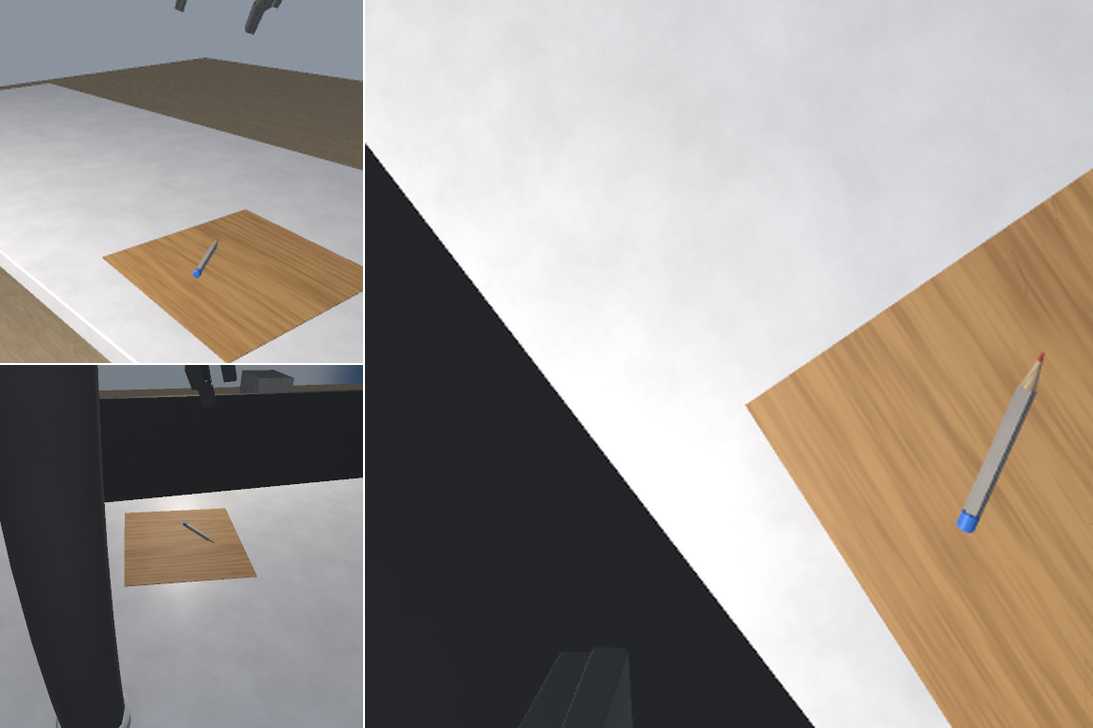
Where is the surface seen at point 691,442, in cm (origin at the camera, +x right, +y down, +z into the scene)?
(-2.1, 4.6, 48.6)

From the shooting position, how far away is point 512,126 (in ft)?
1.661

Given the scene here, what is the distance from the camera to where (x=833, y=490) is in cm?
45.4

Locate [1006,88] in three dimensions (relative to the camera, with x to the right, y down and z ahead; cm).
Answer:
(13.4, -13.3, 39.3)

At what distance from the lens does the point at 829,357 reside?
1.460ft

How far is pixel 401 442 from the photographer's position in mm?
857

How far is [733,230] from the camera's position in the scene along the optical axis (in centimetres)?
45.9

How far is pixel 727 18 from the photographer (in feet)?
1.460

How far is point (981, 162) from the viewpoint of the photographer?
40.2cm

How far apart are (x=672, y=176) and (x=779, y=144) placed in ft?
0.215

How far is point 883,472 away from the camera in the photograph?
441mm

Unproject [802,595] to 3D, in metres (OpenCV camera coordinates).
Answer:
(0.042, 0.132, 0.471)

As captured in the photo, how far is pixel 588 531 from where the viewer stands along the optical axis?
3.159 ft
